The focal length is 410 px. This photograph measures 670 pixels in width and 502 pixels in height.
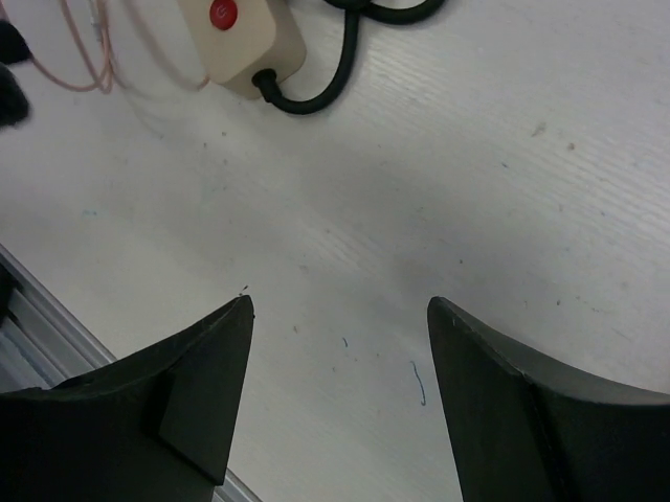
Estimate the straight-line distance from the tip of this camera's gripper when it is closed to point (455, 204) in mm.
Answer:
84

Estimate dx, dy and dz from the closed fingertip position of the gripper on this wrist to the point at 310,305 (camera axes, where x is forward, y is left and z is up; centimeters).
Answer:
(8.4, 1.7, -0.9)

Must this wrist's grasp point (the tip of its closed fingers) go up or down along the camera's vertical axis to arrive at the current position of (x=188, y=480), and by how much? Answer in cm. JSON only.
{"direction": "down", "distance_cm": 3.1}

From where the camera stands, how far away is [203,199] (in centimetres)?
25.6

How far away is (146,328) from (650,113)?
0.310 m

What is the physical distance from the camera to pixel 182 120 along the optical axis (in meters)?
0.256

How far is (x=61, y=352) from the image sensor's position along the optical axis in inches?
12.77

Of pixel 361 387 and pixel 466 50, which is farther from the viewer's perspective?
pixel 361 387

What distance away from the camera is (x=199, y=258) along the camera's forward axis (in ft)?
0.860

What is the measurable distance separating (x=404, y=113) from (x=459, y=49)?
3.7 cm

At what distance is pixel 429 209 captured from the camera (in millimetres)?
202

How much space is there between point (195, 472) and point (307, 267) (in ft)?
0.478

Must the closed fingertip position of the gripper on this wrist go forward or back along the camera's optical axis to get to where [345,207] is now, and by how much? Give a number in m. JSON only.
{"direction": "forward", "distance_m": 0.069}

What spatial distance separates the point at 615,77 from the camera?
16.7 cm

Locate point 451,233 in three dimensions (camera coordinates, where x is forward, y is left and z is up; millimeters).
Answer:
(199, -52, 11)

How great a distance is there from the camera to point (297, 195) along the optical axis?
9.03 inches

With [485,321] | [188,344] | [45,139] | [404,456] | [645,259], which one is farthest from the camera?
[45,139]

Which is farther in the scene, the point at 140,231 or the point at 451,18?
the point at 140,231

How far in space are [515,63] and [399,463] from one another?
207mm

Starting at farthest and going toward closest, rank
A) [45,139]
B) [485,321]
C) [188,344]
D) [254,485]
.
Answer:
[45,139] > [254,485] > [485,321] > [188,344]

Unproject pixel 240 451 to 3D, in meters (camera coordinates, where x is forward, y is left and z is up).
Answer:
(0.265, 0.067, -0.126)

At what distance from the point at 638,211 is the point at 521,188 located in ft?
0.151

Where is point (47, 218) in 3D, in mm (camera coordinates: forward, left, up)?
(319, 232, 31)

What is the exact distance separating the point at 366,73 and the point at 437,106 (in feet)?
0.133

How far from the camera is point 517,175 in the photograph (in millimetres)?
185

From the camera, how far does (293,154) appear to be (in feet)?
0.748

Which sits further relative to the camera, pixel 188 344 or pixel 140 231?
pixel 140 231
